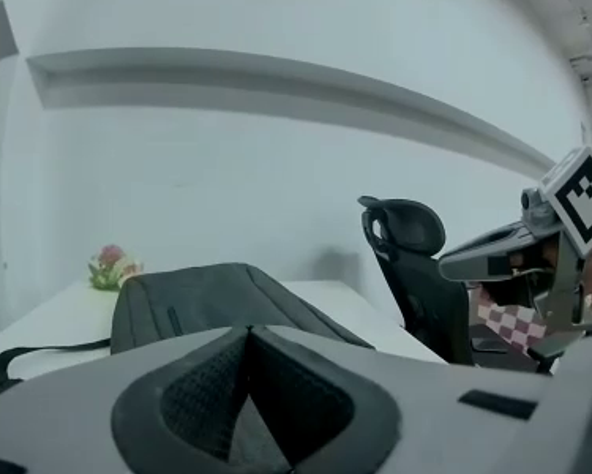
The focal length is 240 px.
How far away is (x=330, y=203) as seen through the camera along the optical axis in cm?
96.8

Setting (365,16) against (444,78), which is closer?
(365,16)

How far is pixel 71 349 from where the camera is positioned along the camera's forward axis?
26.1 cm

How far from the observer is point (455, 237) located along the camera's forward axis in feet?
4.171

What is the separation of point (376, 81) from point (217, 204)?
764 millimetres

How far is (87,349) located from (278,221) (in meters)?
0.726

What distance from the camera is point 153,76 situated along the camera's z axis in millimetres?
642

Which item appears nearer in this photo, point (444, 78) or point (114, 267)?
point (114, 267)

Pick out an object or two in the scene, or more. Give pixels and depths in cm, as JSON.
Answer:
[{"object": "bag", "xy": [212, 289], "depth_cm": 43.2}]

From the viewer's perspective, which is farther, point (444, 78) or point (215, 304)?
point (444, 78)

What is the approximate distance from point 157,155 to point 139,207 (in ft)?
0.658

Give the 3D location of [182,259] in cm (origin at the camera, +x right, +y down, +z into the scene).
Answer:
(-41.4, 9.2, 81.2)

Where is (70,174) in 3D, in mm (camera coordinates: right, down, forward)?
(-810, -212, 604)

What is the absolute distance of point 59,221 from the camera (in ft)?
2.031

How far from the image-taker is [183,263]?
81.7 cm

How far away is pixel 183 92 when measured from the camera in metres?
0.694

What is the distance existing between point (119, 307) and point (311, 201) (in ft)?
2.482

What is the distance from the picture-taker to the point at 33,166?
1.662 feet
